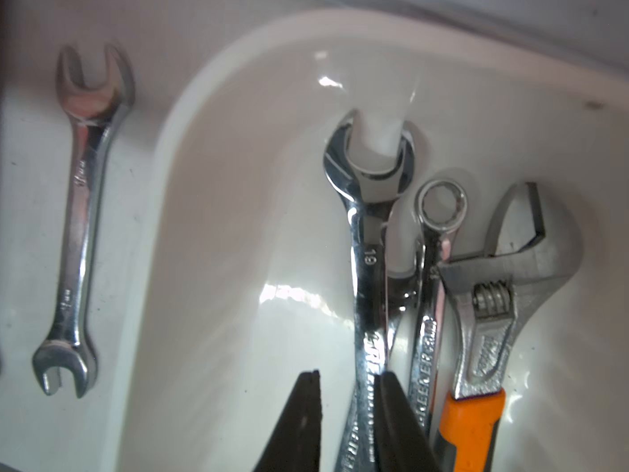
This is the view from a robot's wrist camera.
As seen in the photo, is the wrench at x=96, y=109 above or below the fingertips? The wrench at x=96, y=109 appears above the fingertips in the photo.
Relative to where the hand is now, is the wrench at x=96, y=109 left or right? left
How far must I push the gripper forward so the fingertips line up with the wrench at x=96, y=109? Still 93 mm.
